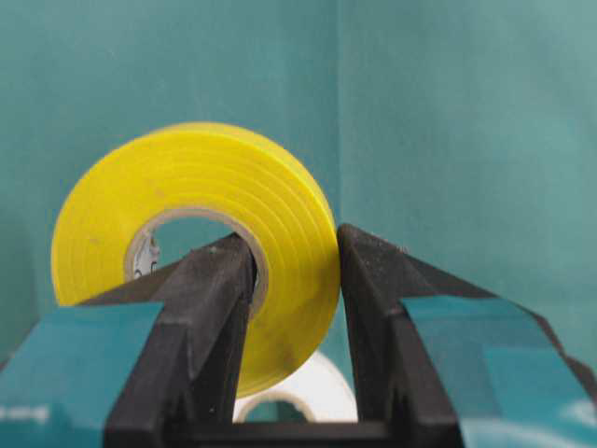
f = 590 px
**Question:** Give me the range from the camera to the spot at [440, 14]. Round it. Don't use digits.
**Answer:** Eleven inches

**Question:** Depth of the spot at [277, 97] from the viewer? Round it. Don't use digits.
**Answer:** Eleven inches

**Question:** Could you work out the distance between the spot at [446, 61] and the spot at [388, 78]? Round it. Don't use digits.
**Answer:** One inch

